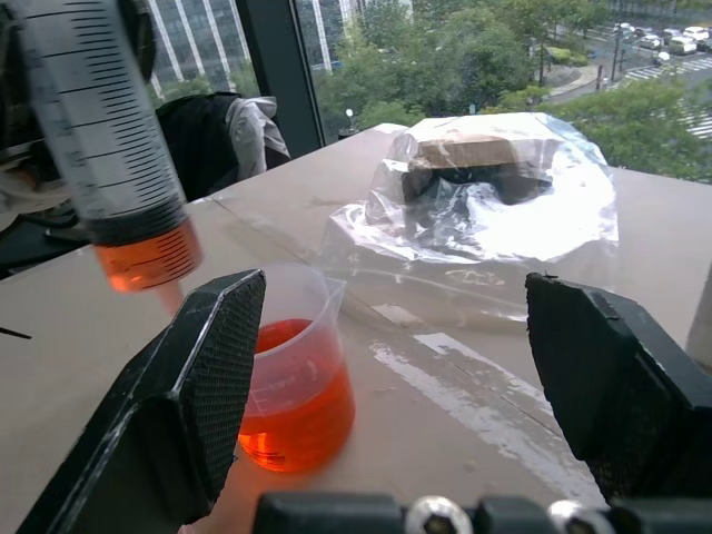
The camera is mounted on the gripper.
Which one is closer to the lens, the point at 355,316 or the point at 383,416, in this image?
The point at 383,416.

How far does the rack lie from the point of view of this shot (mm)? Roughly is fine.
Not in the image.

